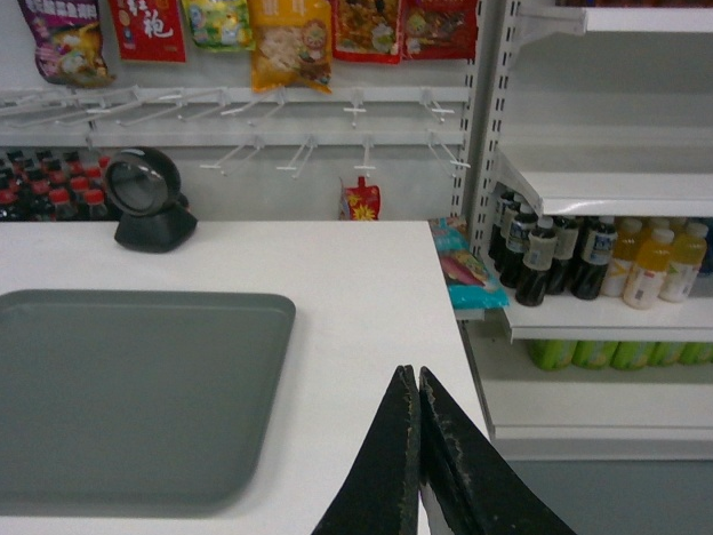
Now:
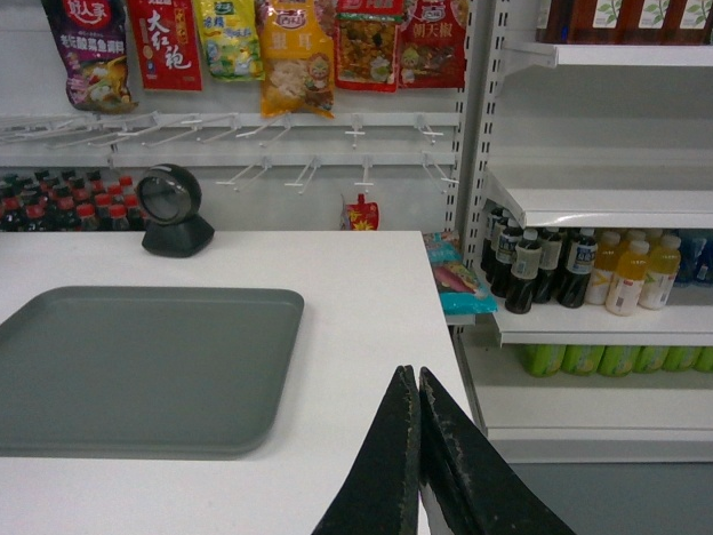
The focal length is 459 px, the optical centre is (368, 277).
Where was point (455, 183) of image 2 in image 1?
[464, 166]
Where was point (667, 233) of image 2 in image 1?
[694, 221]
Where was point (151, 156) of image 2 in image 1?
[133, 134]
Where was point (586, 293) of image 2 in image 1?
[603, 284]
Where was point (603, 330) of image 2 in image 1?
[621, 325]
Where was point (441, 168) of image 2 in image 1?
[449, 149]
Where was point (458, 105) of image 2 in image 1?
[468, 79]
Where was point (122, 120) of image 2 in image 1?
[100, 95]
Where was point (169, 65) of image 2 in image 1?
[149, 33]
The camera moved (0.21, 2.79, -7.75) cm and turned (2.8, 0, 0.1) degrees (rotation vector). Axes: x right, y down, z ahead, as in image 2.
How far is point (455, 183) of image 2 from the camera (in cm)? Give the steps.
In image 1: (464, 166)
Lens distortion: small
With the camera's turn undone = (464, 166) rotated by (-2.8, 0, -0.1) degrees = (463, 189)
Disparity in x = 463 - 455 = 8 px, too small to triangulate
Depth by eye ~ 121.4 cm
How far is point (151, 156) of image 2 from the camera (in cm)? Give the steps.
In image 1: (133, 134)
Lens distortion: small
With the camera's turn undone = (133, 134) rotated by (-2.8, 0, -0.1) degrees = (136, 159)
Disparity in x = 136 - 151 = -15 px
Pixels from centre = 136 - 368 = -232 px
Depth = (focal length * move right - pixels from centre * move ahead) / disparity = (459 * 0.21 - (-232) * (-7.75)) / (-15) = (96.39 - 1798) / (-15) = -1701.61 / (-15) = 113.4 cm
